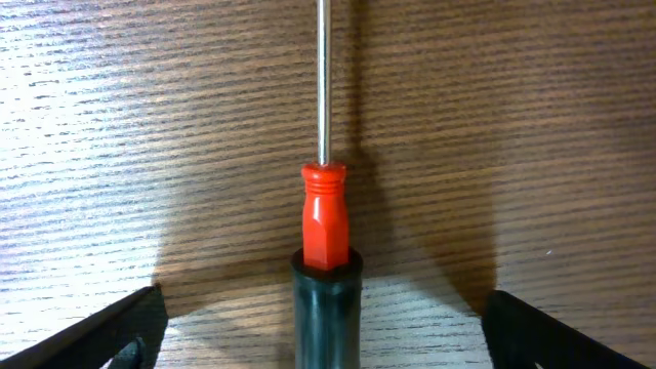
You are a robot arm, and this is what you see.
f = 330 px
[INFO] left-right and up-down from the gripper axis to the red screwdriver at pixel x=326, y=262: 0.0 in right; 0.9 in up
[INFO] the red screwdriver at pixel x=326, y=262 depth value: 3.0 in
